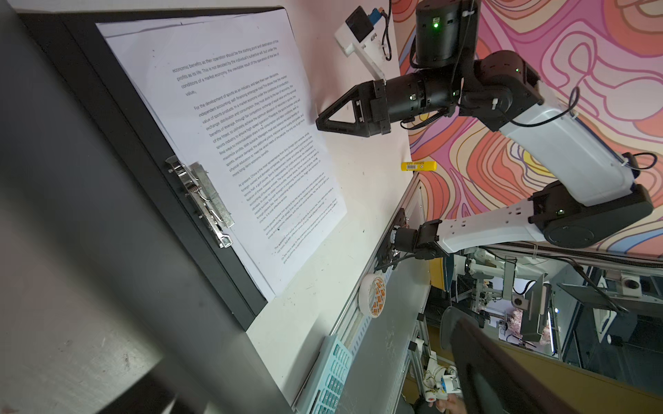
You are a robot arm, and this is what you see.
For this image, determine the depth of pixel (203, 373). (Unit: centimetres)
Approximately 8.3 centimetres.
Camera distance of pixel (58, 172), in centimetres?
Approximately 15.9 centimetres.
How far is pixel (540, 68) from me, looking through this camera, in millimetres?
Approximately 548 millimetres.
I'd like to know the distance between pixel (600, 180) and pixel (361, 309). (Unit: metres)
Approximately 0.450 metres.
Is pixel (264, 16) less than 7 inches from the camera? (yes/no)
No.
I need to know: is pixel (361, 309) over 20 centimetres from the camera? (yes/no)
Yes.
